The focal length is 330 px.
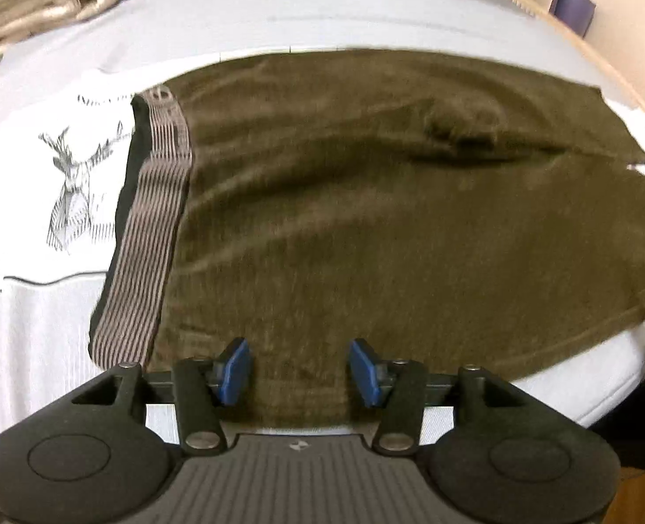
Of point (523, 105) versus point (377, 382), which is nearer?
point (377, 382)

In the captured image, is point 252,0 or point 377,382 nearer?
point 377,382

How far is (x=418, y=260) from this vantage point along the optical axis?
223 mm

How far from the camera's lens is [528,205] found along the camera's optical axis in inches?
10.45

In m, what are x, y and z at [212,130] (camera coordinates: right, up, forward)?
(-0.093, 0.114, 0.256)

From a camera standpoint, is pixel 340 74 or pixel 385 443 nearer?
pixel 385 443

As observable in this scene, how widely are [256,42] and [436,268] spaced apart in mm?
393

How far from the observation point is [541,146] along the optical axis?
31.6 centimetres

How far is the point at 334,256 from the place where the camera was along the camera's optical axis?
0.713 feet

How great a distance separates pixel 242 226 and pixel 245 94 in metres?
0.157

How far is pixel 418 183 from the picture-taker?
0.840ft

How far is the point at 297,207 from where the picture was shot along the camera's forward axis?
0.228 meters

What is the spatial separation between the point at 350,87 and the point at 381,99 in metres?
0.035

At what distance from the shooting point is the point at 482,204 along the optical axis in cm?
25.6

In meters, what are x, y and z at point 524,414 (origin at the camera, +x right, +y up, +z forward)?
(0.051, -0.037, 0.064)

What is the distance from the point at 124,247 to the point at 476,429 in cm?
22.9

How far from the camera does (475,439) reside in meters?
0.058

